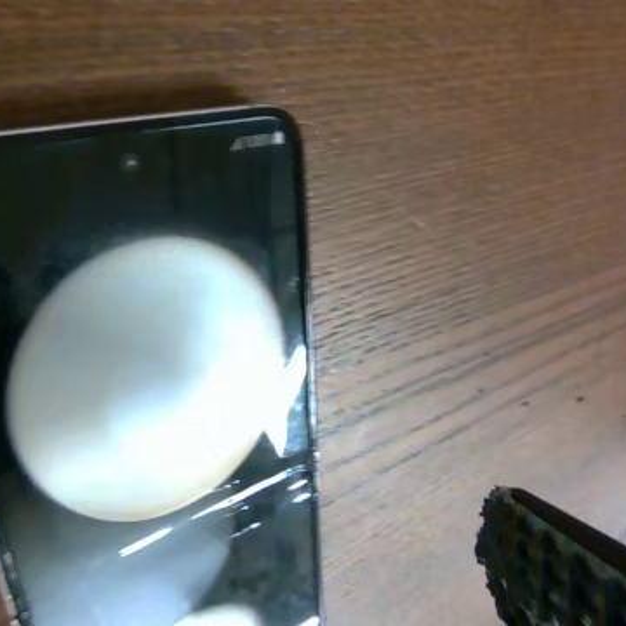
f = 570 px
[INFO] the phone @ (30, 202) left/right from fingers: 3cm to the left
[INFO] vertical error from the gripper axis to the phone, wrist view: 5cm up
